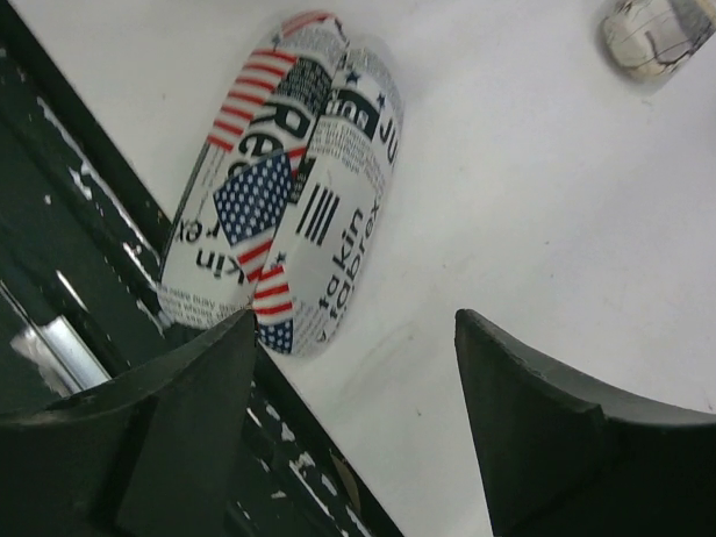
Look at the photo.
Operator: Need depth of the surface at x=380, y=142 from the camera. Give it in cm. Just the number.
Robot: 21.2
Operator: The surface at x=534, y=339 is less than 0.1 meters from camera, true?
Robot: No
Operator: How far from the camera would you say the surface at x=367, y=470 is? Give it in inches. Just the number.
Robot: 9.1
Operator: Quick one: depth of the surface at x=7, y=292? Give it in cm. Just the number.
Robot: 19.6
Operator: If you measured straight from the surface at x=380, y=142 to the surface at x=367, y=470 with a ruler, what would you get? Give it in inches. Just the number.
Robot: 6.4
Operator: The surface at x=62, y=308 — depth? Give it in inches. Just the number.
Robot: 7.9
